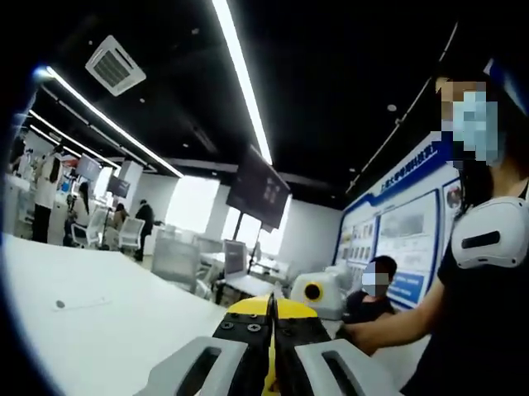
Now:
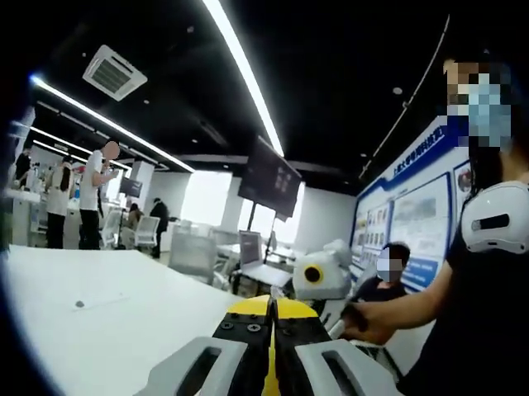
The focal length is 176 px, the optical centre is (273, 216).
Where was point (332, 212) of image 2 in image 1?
[318, 225]
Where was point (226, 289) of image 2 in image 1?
[209, 298]
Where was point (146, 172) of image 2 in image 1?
[135, 172]
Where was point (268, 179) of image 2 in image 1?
[257, 189]
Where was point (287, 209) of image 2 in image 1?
[273, 220]
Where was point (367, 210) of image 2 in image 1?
[353, 225]
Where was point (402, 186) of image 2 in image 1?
[389, 202]
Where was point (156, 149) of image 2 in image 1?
[146, 150]
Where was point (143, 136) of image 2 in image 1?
[135, 135]
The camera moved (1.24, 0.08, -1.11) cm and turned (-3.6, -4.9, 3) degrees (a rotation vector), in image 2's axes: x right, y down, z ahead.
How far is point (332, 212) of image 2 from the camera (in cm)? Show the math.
In image 1: (318, 225)
Lens distortion: small
Without the rotation = (318, 225) rotated by (3.6, 4.9, -3) degrees = (335, 211)
Shift in x = 335 − 332 = 3 px, too small to triangulate
Estimated depth ≈ 459.8 cm
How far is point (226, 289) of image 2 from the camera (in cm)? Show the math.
In image 1: (209, 298)
Lens distortion: too large to triangulate
Estimated depth ≈ 126.8 cm
